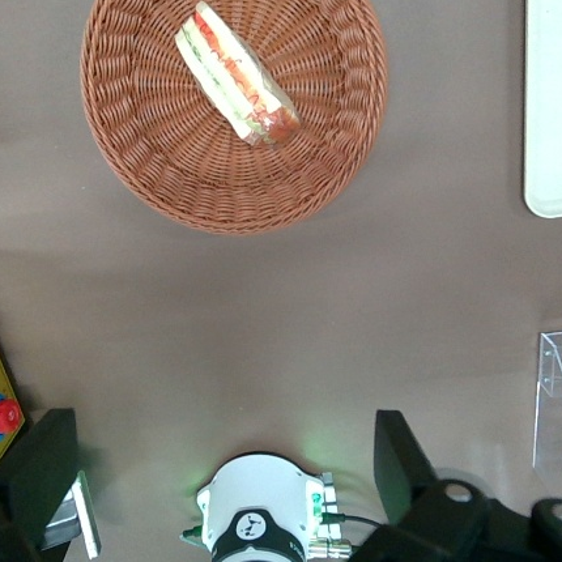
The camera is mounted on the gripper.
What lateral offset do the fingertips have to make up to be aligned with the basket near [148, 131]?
left by 4.5 in
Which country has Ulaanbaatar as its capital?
Mongolia
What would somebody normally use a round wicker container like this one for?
It is normally used for holding or serving things such as bread, fruit or snacks.
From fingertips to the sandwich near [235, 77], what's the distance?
about 13.4 in
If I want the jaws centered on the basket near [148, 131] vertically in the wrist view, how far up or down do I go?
up by 4.7 in
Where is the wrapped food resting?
In the round woven basket
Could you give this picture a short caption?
A robot's-eye view of a wrapped sandwich in a wicker basket on a grey-brown surface.
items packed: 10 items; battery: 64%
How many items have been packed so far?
So far, 10 items have been packed.
